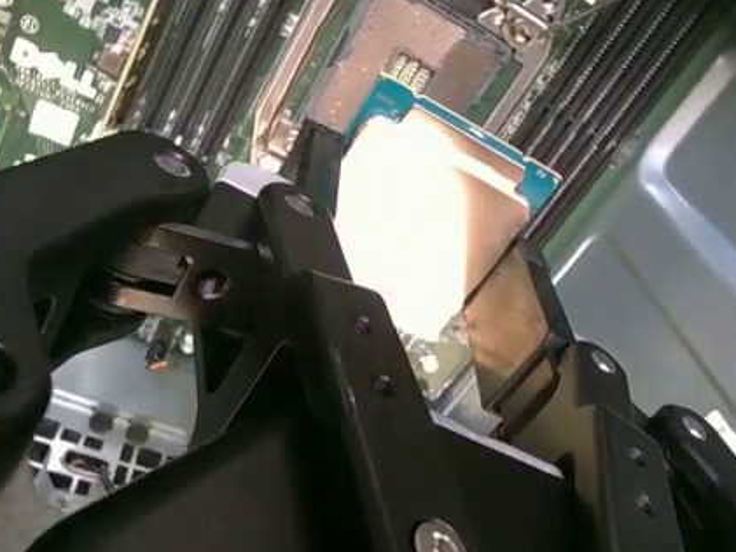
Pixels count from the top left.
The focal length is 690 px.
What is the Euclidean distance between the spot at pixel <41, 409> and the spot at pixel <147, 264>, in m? 0.040 metres.
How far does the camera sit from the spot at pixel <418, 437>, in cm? 7.6 centimetres.
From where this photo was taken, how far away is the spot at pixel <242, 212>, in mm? 115 millimetres.
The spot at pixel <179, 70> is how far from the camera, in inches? 8.7 inches.
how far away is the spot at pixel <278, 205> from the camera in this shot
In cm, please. 11.1 centimetres.
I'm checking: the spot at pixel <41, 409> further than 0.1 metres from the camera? No.
